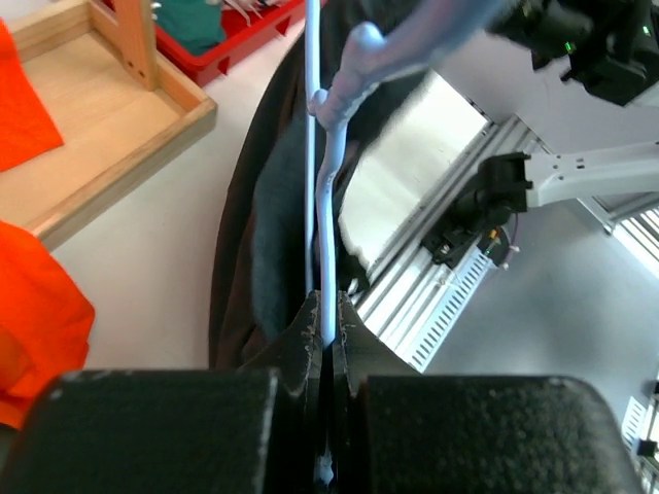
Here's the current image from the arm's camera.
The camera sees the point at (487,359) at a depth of 24 inches.
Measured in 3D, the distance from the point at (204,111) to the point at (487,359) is 22 inches.
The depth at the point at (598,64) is 13 inches.
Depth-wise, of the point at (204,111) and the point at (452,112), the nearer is the point at (204,111).
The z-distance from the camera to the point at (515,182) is 22 inches.
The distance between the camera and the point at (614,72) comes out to 13 inches.
